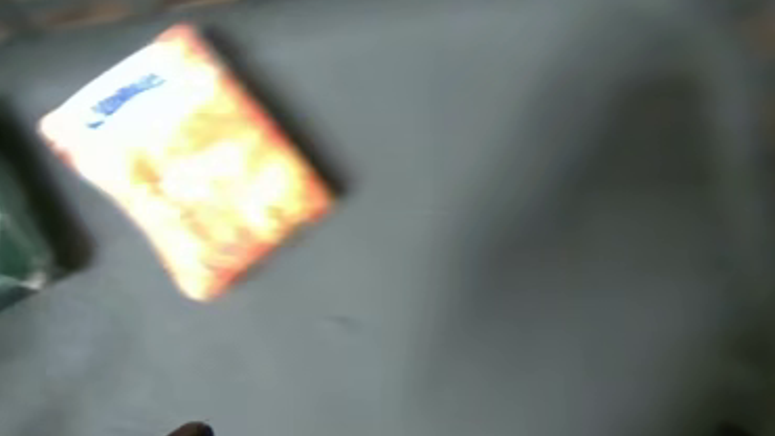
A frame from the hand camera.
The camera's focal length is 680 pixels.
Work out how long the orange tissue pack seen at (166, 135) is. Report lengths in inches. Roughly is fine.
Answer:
3 in, roughly.
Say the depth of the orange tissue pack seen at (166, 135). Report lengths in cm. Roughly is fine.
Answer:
Maybe 21 cm.
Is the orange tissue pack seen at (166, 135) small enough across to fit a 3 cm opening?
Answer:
no
